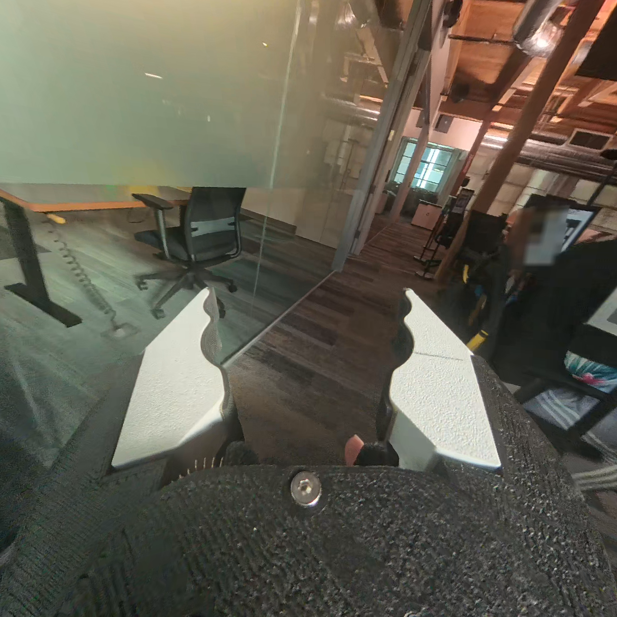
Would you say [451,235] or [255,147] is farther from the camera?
[451,235]

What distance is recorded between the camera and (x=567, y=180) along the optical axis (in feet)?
15.90

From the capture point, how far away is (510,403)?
71 millimetres

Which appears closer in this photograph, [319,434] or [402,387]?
[402,387]

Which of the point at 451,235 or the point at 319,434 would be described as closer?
the point at 319,434

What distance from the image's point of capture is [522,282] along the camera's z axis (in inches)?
40.50

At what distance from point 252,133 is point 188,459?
108.7 centimetres

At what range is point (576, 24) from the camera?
2414 mm

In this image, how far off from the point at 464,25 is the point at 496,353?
5.70 metres

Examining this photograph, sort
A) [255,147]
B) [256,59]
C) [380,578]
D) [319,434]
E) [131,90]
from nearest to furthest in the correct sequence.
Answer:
[380,578], [131,90], [256,59], [255,147], [319,434]

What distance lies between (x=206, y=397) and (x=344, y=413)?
1.41 meters

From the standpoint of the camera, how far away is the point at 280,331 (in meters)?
1.83

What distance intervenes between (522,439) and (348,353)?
5.839ft

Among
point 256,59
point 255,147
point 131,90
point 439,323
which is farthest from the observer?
point 255,147

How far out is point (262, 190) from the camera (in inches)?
163.05

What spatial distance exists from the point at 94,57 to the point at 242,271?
209.7 cm

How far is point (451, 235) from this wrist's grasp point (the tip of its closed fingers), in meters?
4.54

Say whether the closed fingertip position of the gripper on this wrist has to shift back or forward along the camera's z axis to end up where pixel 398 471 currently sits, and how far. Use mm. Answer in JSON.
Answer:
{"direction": "back", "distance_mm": 101}

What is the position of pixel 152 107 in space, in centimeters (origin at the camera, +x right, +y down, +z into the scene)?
(-35.2, -45.5, 58.6)

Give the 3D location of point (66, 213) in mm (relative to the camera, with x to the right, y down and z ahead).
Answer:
(-2557, -1001, 2730)

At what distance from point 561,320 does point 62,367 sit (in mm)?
2009

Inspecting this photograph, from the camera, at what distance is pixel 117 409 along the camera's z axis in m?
0.07

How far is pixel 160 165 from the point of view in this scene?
0.66 m

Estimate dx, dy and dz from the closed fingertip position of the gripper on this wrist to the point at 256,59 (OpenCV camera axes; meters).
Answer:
(-0.159, -0.752, 0.642)

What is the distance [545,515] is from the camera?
0.05m

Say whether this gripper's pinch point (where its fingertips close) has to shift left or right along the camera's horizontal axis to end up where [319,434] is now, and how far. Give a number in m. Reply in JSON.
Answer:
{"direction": "right", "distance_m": 0.051}

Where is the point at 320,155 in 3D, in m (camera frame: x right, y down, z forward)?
(0.073, -0.901, 1.523)
